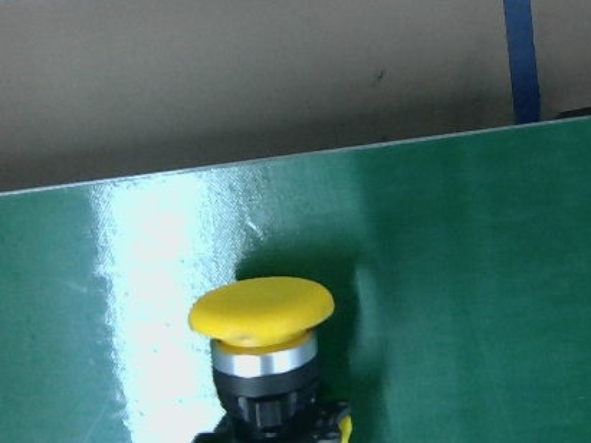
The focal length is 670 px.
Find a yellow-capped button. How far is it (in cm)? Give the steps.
Position in the image: (266, 311)
Opposite edges: (191, 326), (332, 298)
Apparent size = √((332 − 191)² + (326 − 298)²) = 144 px
Real size ≈ 4.0 cm
Depth = focal length × real size ÷ apparent size = 670 × 4.0 ÷ 144 = 18.6 cm
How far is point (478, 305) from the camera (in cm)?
19.9
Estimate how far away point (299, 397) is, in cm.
18.7
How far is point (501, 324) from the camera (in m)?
0.20
